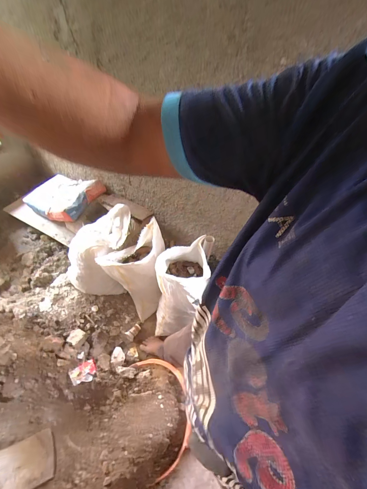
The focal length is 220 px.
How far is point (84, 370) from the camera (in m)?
1.093
